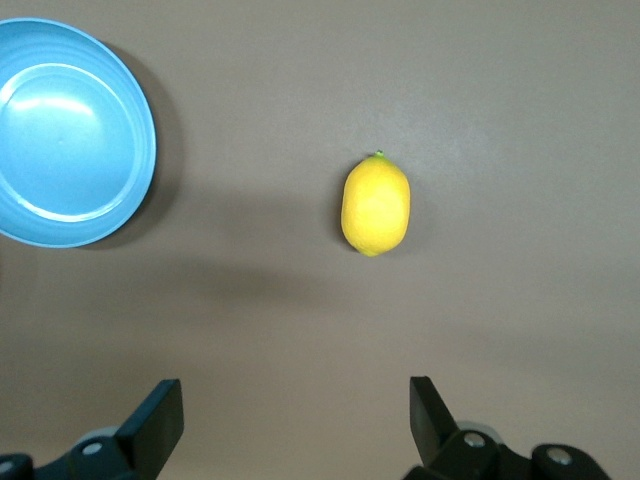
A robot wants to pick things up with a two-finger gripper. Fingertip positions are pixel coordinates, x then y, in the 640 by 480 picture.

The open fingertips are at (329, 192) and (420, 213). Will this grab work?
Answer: Yes

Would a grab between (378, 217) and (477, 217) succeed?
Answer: No

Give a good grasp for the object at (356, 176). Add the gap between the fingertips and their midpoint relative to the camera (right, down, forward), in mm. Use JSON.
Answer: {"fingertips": [[330, 201], [416, 205]], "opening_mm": 77, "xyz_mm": [46, -34, 346]}

